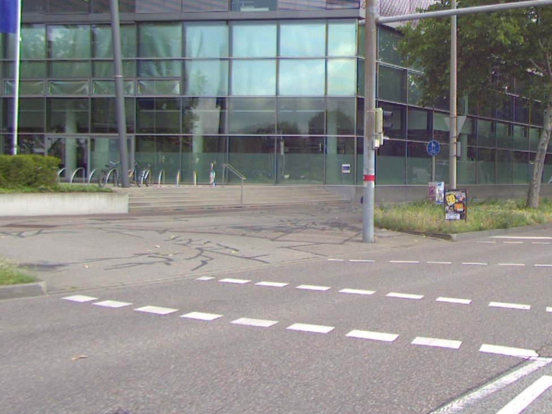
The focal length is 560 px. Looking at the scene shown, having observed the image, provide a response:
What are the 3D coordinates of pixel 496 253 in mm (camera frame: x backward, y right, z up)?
(-11321, 4635, -969)

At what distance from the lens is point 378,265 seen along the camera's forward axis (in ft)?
32.9

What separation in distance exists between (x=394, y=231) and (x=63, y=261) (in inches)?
336

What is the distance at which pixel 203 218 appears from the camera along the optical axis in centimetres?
1764

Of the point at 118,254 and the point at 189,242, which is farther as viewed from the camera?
the point at 189,242

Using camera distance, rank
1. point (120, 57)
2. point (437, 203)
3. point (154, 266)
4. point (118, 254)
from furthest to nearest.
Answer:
point (120, 57), point (437, 203), point (118, 254), point (154, 266)

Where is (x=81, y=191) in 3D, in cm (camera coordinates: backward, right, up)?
(-1944, -624, 51)

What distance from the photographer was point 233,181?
30.0m

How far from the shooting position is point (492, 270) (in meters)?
9.16

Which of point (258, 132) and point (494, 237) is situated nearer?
point (494, 237)

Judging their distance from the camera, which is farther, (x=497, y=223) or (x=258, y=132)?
(x=258, y=132)

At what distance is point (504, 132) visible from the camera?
55.5 m

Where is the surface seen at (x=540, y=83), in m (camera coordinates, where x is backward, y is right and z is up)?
(-25.31, 12.76, 5.73)

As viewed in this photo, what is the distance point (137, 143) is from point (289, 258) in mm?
24744

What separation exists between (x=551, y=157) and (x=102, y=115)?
29.3 metres

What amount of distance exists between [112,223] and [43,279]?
24.7 feet

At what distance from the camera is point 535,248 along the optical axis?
11.9m

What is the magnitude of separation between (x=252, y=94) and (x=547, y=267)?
22789 mm

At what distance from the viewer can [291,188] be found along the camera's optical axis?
88.0 feet

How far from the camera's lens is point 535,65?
76.8ft

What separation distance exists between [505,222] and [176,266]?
10539mm

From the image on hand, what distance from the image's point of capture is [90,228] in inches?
575

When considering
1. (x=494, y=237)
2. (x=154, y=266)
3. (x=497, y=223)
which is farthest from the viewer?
(x=497, y=223)
